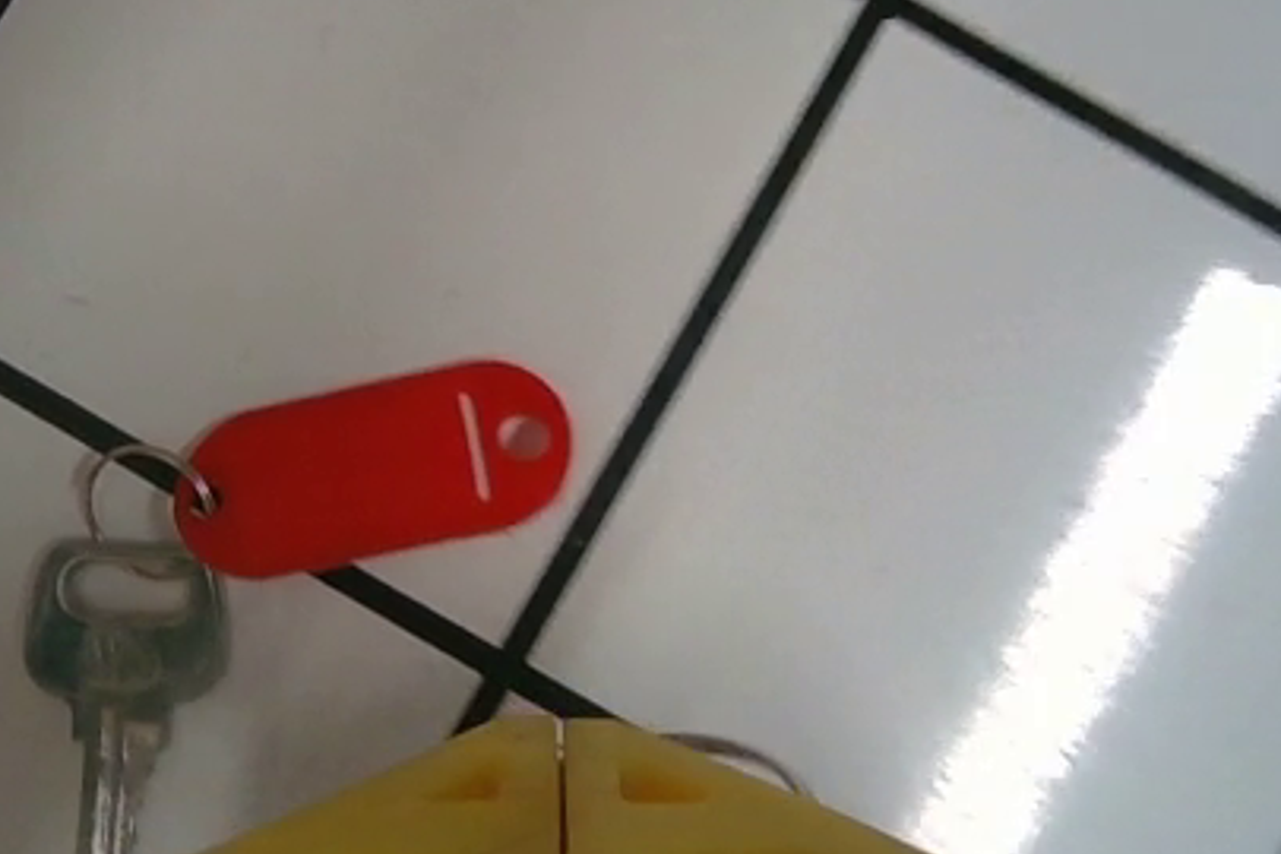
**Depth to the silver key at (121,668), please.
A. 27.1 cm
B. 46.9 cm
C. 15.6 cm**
C

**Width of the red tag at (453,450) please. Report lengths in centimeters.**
2.1 cm

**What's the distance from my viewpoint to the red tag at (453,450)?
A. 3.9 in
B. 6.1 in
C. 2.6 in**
B

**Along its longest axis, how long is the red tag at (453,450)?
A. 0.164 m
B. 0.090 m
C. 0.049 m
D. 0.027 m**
C

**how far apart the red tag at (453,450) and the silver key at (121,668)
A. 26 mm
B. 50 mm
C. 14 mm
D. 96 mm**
B

